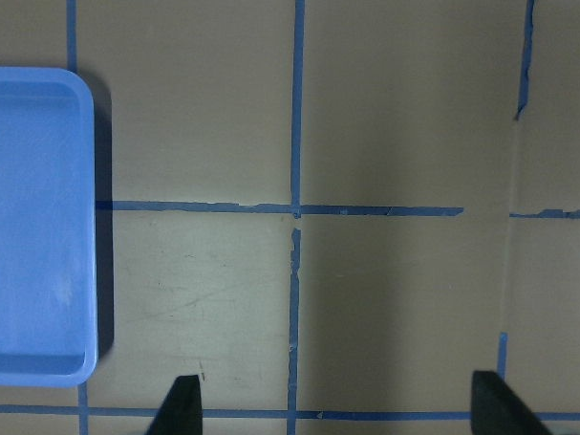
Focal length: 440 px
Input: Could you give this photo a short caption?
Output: Tray on a taped grid surface
Input: Depth-wise, which is further back, the spot at (161,424) or the spot at (504,46)?
Output: the spot at (504,46)
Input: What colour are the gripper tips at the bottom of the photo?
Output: Black or dark grey
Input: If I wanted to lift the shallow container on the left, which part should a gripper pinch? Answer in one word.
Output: Rim
Input: Would the blue tray located at (38,231) be more than 80 cm from the camera in this shot? Return a boolean.
Output: false
